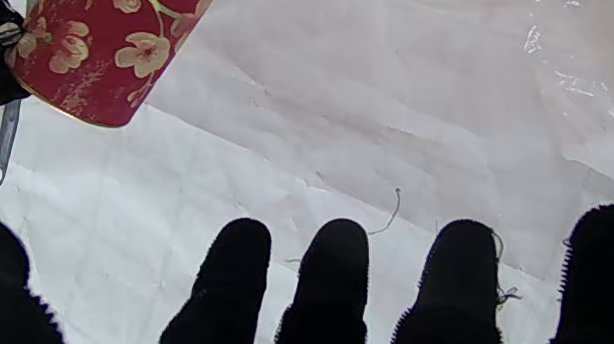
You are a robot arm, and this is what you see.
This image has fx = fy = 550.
[request] Estimate, in the real 3D scene, the distance from the spot at (284,40) to the spot at (67,80).
(a) 36 cm
(b) 26 cm
[reply] (b) 26 cm
[request] Please determine how far apart the spot at (395,84) and the spot at (125,327) are.
(a) 42 cm
(b) 83 cm
[reply] (a) 42 cm
[request] How far is the spot at (56,136) from where the picture was taken?
(a) 69 cm
(b) 149 cm
[reply] (a) 69 cm
[request] How far is the spot at (395,84) from me, looking through this camera?
(a) 36 cm
(b) 24 cm
(c) 52 cm
[reply] (c) 52 cm
